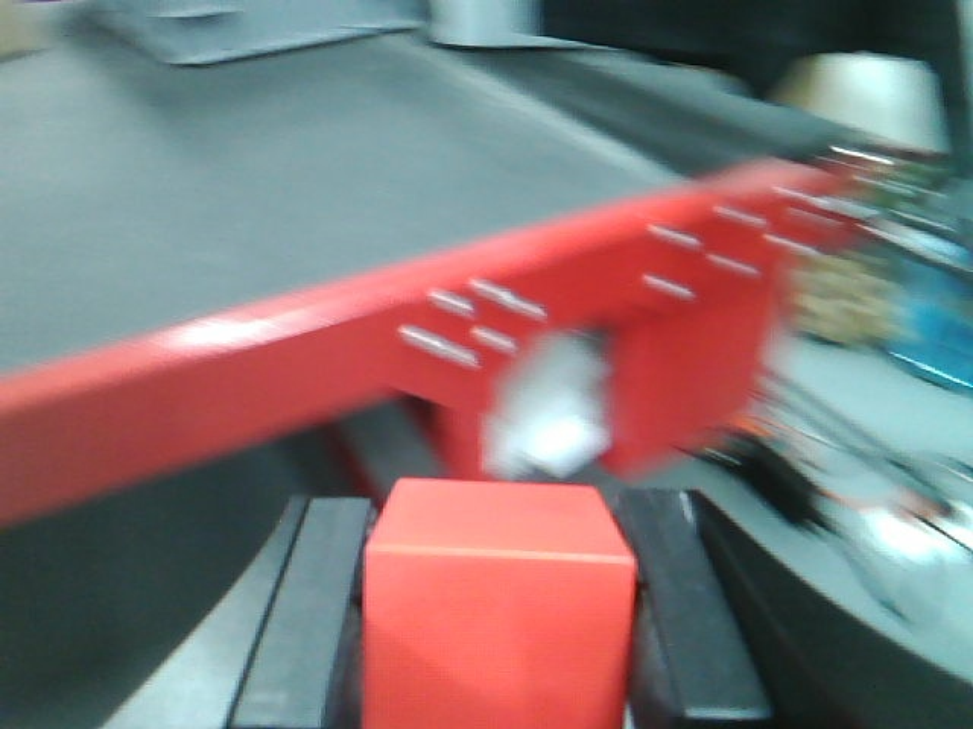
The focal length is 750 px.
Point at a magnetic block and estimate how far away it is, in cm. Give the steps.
Location: (500, 600)
Opposite edges: (364, 603), (634, 603)
Size in the image = 634 − 364 = 270 px
True size ≈ 3.3 cm
Distance from the camera = focal length × true size / size in the image = 750 × 3.3 / 270 = 9.2 cm
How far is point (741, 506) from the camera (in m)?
1.375
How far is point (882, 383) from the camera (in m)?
1.662
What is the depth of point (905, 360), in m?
1.690
